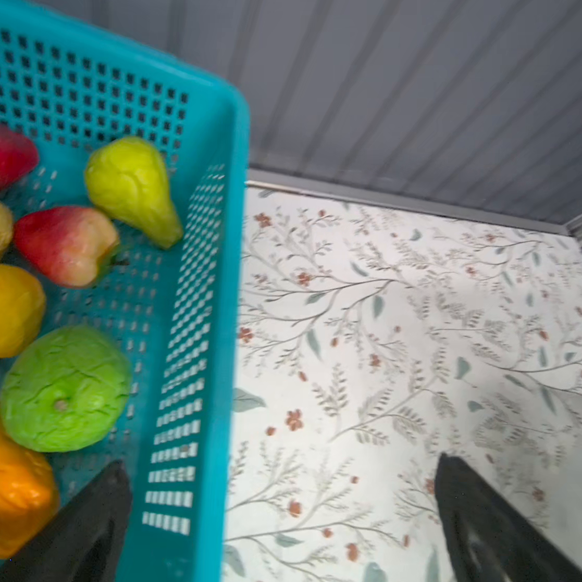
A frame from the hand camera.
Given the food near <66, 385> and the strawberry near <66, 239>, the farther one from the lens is the strawberry.
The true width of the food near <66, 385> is 62 millimeters.
